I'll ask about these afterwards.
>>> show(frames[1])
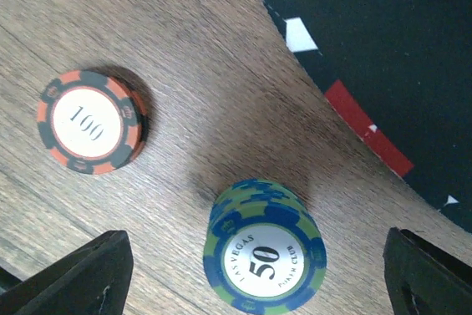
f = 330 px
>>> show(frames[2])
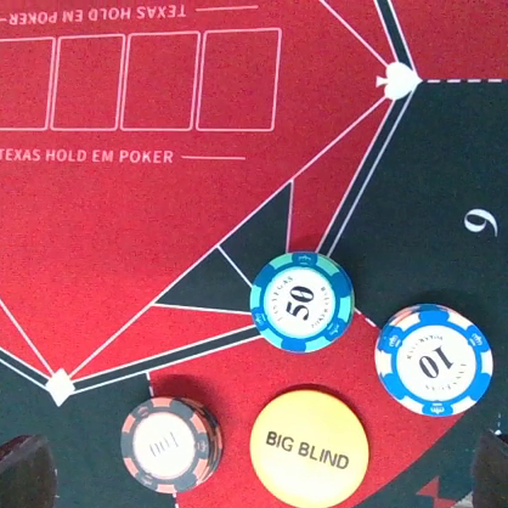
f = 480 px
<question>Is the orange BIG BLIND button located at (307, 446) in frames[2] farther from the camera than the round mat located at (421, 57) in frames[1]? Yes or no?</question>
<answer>Yes</answer>
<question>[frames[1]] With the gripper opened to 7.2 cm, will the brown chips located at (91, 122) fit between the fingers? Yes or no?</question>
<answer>Yes</answer>
